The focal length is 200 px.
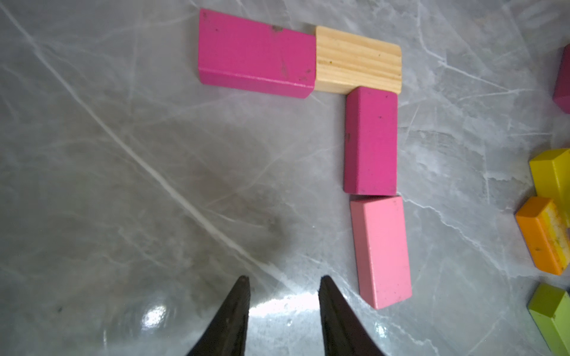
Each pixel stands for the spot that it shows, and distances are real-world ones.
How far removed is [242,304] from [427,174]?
0.151m

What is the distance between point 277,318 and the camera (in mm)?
116

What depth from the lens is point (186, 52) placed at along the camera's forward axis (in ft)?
0.346

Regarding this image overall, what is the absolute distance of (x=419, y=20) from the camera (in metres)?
0.151

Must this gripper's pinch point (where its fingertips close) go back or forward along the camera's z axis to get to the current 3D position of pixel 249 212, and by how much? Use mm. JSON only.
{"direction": "forward", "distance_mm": 18}

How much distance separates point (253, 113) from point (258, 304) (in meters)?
0.102

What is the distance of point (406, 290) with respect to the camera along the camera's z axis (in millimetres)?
124

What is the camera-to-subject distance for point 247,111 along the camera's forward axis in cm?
11.4

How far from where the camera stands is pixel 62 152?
0.091 meters

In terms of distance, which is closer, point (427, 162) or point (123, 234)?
point (123, 234)

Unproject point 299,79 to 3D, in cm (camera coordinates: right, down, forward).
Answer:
(0.9, -4.8, 10.7)

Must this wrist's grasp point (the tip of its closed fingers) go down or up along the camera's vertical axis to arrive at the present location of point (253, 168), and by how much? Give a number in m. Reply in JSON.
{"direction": "up", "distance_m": 0.054}

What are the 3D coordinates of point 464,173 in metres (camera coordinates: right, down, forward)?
(0.145, -0.002, 0.161)

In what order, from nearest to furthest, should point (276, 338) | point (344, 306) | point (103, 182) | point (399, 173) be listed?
1. point (344, 306)
2. point (103, 182)
3. point (276, 338)
4. point (399, 173)

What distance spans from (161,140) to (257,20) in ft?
0.276

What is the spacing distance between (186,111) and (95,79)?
4.1 cm

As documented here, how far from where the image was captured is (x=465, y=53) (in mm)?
164

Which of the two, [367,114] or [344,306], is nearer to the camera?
[344,306]

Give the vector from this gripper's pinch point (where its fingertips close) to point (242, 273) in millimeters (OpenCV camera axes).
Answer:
(-23, 1, 16)

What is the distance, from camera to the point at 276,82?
105 mm

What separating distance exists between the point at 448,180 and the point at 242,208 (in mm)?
158

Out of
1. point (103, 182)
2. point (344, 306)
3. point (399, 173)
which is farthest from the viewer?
point (399, 173)

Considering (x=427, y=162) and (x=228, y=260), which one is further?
(x=427, y=162)

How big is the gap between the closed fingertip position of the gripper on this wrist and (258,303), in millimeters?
29

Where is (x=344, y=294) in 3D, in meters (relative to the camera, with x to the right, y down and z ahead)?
(0.039, 0.072, 0.129)

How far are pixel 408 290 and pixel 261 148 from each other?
0.123 m

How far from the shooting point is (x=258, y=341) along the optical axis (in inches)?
4.45
